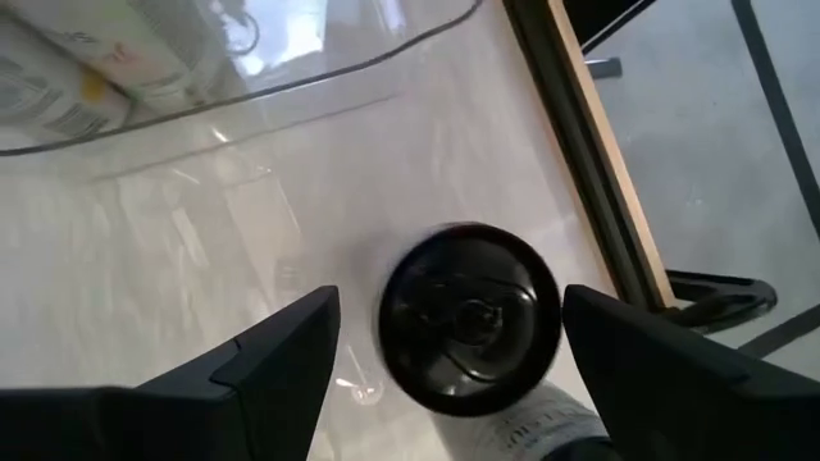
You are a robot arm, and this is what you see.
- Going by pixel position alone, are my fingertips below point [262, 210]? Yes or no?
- Yes.
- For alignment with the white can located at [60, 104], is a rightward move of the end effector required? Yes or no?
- no
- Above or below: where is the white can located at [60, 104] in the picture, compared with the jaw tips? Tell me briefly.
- In the picture, the white can located at [60, 104] is above the jaw tips.
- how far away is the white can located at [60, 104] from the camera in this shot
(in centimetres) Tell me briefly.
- 19.6 centimetres or so.
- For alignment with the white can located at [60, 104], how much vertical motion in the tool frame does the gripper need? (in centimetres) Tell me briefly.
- Target offset 4.4 centimetres up.
